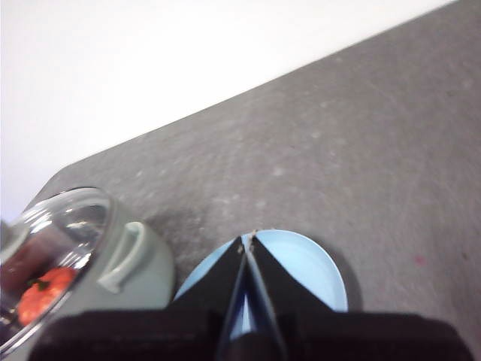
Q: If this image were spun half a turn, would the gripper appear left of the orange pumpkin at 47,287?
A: Yes.
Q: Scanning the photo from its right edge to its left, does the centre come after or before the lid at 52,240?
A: Before.
